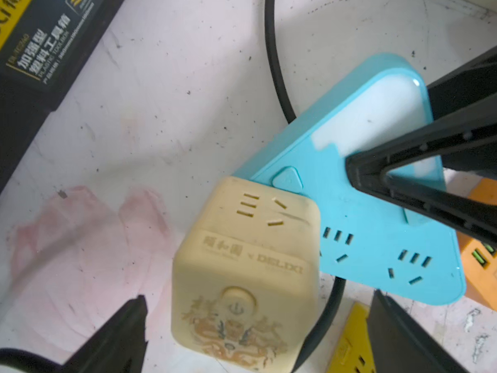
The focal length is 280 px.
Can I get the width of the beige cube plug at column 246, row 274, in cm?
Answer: about 5.4 cm
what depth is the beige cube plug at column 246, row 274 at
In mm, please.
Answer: about 100 mm
